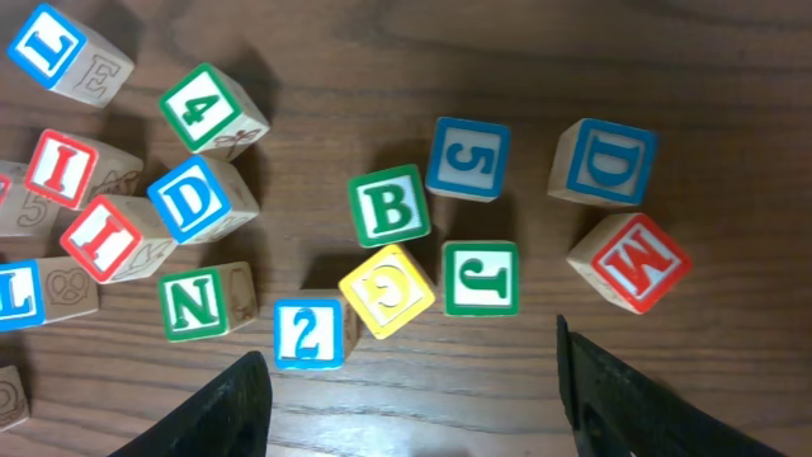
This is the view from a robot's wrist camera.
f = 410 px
The true width of the blue-topped cube located at (472, 144) is 1.2 inches.
Width-wise, the yellow cube located at (385, 287) comes in at 1.3 inches.
Taking depth into account, the blue-topped cube located at (472, 144) and the yellow cube located at (385, 287) are 2.7 inches apart.
